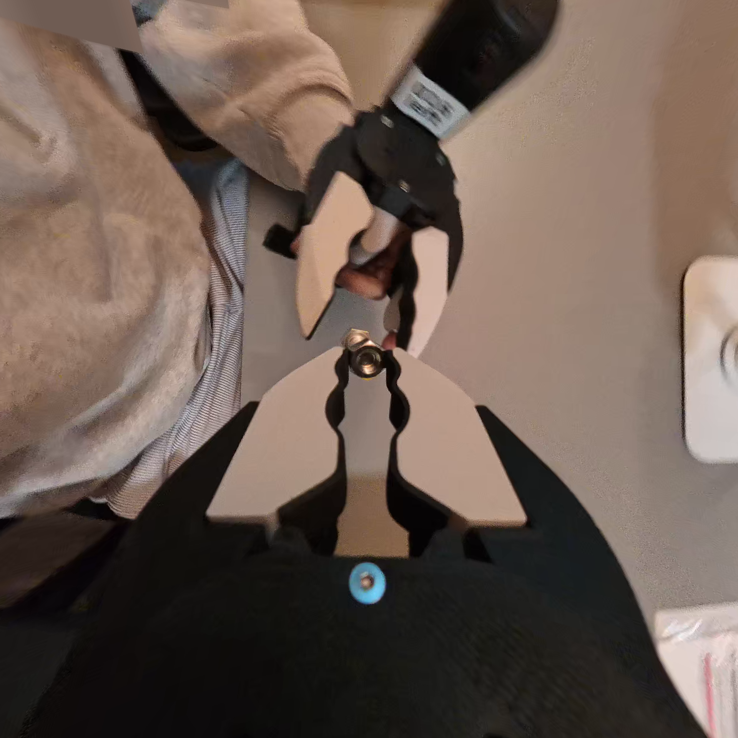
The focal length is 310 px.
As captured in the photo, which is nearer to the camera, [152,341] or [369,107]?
[152,341]

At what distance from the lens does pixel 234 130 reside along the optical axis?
25.4cm

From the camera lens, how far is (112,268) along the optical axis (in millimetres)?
244

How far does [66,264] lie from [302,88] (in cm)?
20.5

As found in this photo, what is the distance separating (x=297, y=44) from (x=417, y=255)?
0.19 m

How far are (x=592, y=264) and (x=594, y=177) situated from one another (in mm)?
97

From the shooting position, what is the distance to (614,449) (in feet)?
1.11

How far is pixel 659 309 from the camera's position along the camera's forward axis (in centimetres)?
34.6

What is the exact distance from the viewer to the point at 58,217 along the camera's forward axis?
19.7 cm

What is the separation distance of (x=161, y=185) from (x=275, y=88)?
0.466ft

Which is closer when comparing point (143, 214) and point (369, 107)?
point (143, 214)

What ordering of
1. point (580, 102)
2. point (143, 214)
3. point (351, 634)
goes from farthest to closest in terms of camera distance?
point (580, 102), point (143, 214), point (351, 634)

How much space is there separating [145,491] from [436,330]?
1.179ft

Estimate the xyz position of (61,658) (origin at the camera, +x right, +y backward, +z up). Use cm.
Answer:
(-25.0, -25.1, -23.5)

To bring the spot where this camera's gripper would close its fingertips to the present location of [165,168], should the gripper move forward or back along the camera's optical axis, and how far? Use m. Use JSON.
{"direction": "forward", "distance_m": 0.144}

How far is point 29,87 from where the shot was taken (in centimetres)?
17.6

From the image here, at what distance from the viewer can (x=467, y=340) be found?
1.075ft

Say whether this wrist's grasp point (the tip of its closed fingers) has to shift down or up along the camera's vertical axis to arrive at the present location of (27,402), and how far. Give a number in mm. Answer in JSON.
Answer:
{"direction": "down", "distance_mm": 27}

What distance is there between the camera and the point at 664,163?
35.0 cm

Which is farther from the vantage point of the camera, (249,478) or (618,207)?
(618,207)

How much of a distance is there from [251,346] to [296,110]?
0.20 m

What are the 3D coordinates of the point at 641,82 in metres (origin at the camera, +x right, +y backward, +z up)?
(0.308, -0.350, 0.324)

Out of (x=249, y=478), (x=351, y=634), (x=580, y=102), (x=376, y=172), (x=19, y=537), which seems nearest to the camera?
(x=351, y=634)

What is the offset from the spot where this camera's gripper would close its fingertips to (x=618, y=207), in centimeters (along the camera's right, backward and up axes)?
(27.8, -19.9, 17.3)

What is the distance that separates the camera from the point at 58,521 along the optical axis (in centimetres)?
95.7

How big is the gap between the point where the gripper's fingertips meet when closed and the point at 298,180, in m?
0.21

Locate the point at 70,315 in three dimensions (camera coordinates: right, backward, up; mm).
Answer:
(-193, -200, 35)
